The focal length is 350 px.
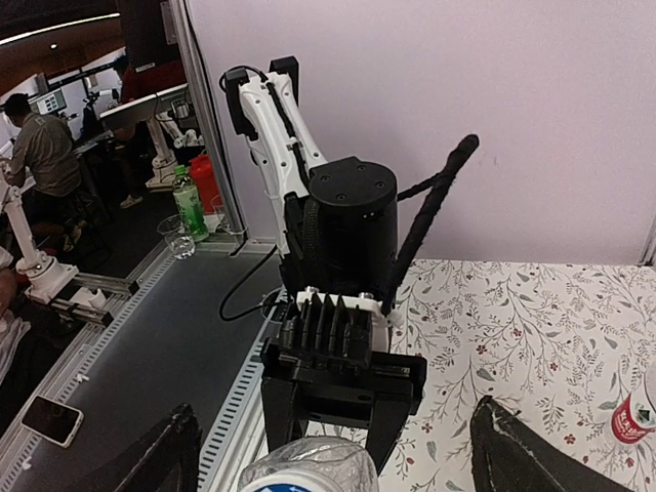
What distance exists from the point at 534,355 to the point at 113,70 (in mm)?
4276

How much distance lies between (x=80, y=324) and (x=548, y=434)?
975mm

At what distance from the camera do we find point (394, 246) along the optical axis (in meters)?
0.229

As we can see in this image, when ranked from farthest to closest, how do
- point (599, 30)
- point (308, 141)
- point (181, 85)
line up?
point (181, 85) → point (599, 30) → point (308, 141)

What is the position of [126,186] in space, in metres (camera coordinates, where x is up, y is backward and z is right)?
(0.621, -3.264, -2.161)

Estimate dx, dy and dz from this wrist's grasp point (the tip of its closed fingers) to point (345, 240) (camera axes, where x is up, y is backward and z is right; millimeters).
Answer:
(55, -120, 9)

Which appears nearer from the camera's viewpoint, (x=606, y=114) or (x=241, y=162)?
(x=606, y=114)

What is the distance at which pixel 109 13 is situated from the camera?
3555 millimetres

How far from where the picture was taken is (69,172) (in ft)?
6.580

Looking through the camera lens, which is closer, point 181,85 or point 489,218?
point 489,218

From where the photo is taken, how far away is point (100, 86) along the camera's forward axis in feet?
9.556

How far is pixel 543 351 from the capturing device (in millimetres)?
479

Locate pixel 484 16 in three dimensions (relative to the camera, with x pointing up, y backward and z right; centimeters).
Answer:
(38.6, -46.7, 26.3)

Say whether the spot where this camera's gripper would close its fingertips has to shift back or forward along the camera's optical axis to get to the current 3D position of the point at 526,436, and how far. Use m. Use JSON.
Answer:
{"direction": "back", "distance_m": 0.028}

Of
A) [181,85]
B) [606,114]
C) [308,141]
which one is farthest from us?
[181,85]

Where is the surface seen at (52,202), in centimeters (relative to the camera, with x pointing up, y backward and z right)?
(31.8, -206.4, -209.8)

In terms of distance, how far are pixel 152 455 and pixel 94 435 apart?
58.9 centimetres

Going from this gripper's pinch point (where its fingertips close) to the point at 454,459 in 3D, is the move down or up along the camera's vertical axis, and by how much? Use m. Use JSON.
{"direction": "down", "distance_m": 0.227}

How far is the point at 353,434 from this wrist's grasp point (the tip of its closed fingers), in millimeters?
400

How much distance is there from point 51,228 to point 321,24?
266.7cm

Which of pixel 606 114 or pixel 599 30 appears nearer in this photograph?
pixel 599 30

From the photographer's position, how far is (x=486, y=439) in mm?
80

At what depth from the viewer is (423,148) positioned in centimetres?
64.4

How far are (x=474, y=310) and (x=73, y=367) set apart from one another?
2.668ft

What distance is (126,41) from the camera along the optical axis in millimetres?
632

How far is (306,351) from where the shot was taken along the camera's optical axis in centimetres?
12.4

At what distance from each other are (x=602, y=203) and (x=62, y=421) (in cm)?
116.2
